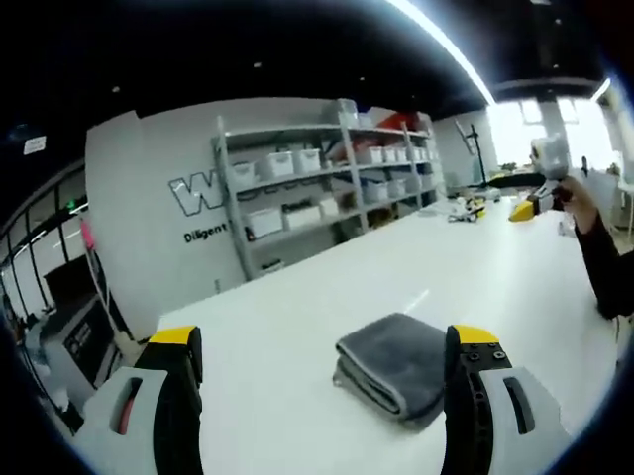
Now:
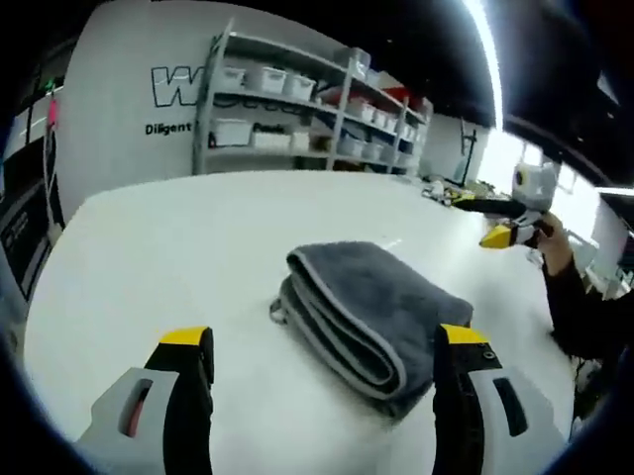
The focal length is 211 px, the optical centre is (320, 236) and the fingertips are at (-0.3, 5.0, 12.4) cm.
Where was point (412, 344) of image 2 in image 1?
[415, 384]
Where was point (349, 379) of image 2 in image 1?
[381, 410]
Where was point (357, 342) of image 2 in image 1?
[381, 390]
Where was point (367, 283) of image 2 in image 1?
[387, 350]
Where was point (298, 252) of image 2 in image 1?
[340, 343]
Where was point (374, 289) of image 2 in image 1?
[391, 353]
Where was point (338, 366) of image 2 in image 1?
[375, 404]
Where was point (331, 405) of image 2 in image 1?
[373, 428]
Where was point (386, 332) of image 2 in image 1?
[397, 380]
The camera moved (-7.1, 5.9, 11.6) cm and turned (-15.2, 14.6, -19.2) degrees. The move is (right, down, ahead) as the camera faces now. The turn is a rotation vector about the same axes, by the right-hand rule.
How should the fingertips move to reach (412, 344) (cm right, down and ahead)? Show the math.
Same point in image 1: (415, 384)
Lens distortion: large, but it mostly cancels out here
With the camera's turn undone = (415, 384) rotated by (15.2, -14.6, 19.2) degrees = (313, 318)
Disparity in x = 313 − 412 = -99 px
Pixels from centre = 313 − 320 = -7 px
Depth = (focal length × move right − pixels from centre × move ahead) / disparity = (211 × (-7.1) − (-7) × 11.6) / (-99) = (-1498.1 − (-81.2)) / (-99) = -1416.9 / (-99) = 14.3 cm
Right of the camera ≈ 7.5 cm
Down from the camera ≈ 8.8 cm
Offset = (right, down, depth) − fingertips = (7.5, 8.8, 14.3) − (-0.3, 5.0, 12.4) = (7.8, 3.8, 1.9) cm
Would the fingertips close on that exact spot? no
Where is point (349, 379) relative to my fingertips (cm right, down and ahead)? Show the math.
Same point in image 1: (381, 410)
Lens distortion: large, but it mostly cancels out here
With the camera's turn undone = (381, 410) rotated by (15.2, -14.6, 19.2) degrees = (279, 331)
Disparity in x = 279 − 349 = -70 px
Pixels from centre = 279 − 320 = -41 px
Depth = (focal length × move right − pixels from centre × move ahead) / disparity = (211 × (-7.1) − (-41) × 11.6) / (-70) = (-1498.1 − (-475.6)) / (-70) = -1022.5 / (-70) = 14.6 cm
Right of the camera ≈ 2.4 cm
Down from the camera ≈ 12.0 cm
Offset = (right, down, depth) − fingertips = (2.4, 12.0, 14.6) − (-0.3, 5.0, 12.4) = (2.7, 7.0, 2.2) cm
Would the fingertips close on that exact spot? no
